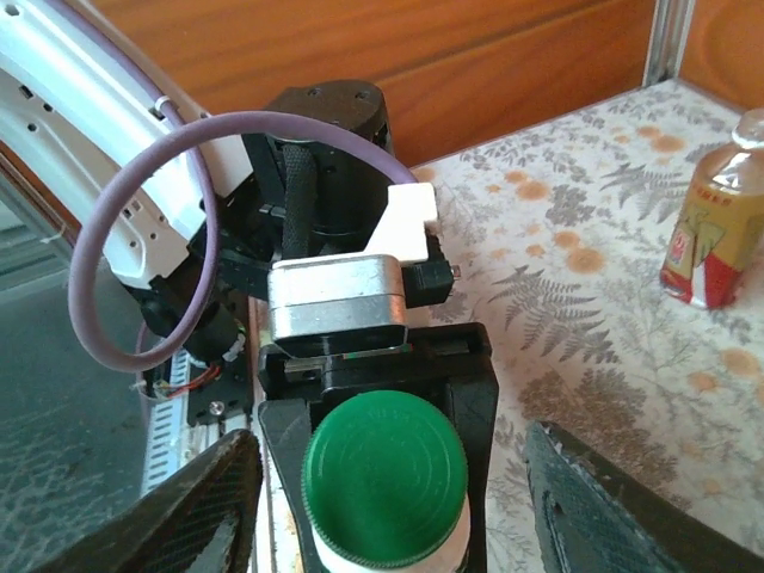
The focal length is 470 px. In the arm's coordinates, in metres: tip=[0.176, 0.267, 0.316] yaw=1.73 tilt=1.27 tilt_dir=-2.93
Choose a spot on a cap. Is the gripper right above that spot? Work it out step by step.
Cap: at (382, 478)
Spot straight below the gripper: (405, 476)
Offset right in the picture: about -0.005 m
Offset up in the picture: about 0.000 m
Picture right, in the arm's axes = (cos(yaw), sin(yaw)) = (cos(1.73), sin(1.73)) = (-0.159, 0.987)
Picture up, in the arm's axes = (-sin(yaw), cos(yaw)) = (-0.987, -0.159)
Move = offset right * picture right + offset up * picture up = -0.005 * (-0.159, 0.987) + 0.000 * (-0.987, -0.159) = (0.001, -0.005) m
New position = tip + move = (0.176, 0.267) + (0.001, -0.005) = (0.177, 0.262) m
Distance to move = sqrt(0.001^2 + (-0.005)^2) = 0.005 m
Lined up (within 0.02 m)? 0.005 < 0.02, so yes
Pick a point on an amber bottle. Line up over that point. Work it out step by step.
Amber bottle: at (714, 233)
Spot straight below the gripper: (405, 476)
Offset right in the picture: about 0.241 m
Offset up in the picture: about 0.261 m
Picture right, in the arm's axes = (cos(yaw), sin(yaw)) = (cos(1.73), sin(1.73)) = (-0.159, 0.987)
Picture up, in the arm's axes = (-sin(yaw), cos(yaw)) = (-0.987, -0.159)
Move = offset right * picture right + offset up * picture up = 0.241 * (-0.159, 0.987) + 0.261 * (-0.987, -0.159) = (-0.296, 0.196) m
New position = tip + move = (0.176, 0.267) + (-0.296, 0.196) = (-0.120, 0.463) m
Distance to move = sqrt((-0.296)^2 + 0.196^2) = 0.355 m
Lined up to begin with (within 0.02 m)? 0.355 >= 0.02, so no
